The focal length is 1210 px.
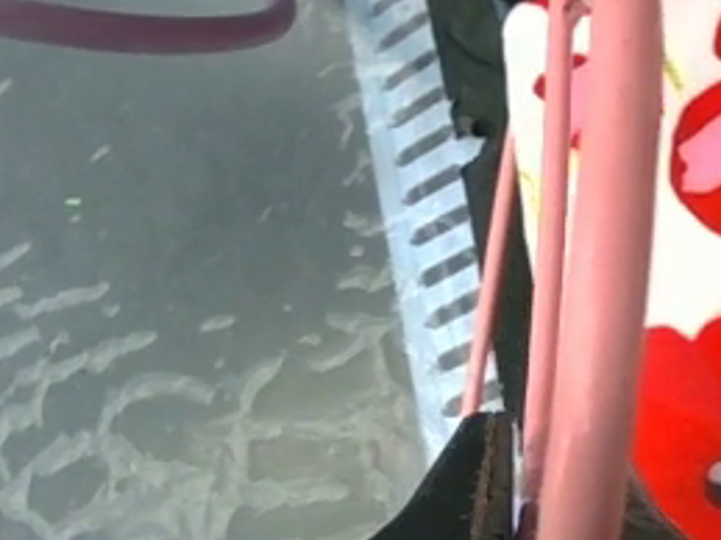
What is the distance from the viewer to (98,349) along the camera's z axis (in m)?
0.368

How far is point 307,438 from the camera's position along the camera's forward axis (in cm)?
30.1

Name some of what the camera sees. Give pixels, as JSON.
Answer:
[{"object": "hanger", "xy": [594, 313]}]

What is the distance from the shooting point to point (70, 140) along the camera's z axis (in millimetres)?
401

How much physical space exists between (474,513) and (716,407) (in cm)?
11.1

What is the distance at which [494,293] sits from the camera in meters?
0.262

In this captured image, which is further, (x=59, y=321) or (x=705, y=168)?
(x=59, y=321)

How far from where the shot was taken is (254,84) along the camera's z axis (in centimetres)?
34.5

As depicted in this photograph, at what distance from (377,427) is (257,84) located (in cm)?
11.0

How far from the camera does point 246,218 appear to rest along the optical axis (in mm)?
335

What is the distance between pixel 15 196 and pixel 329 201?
0.482 feet

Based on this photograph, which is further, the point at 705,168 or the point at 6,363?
the point at 6,363

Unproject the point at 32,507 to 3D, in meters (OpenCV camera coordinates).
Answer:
(-0.095, 0.071, 0.374)

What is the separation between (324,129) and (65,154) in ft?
0.381

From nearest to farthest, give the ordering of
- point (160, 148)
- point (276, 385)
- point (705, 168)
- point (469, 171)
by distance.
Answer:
1. point (705, 168)
2. point (469, 171)
3. point (276, 385)
4. point (160, 148)

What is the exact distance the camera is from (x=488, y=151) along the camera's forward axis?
0.913 feet

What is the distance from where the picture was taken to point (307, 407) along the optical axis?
0.303 meters

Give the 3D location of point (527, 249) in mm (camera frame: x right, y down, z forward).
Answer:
(37, -5, 260)
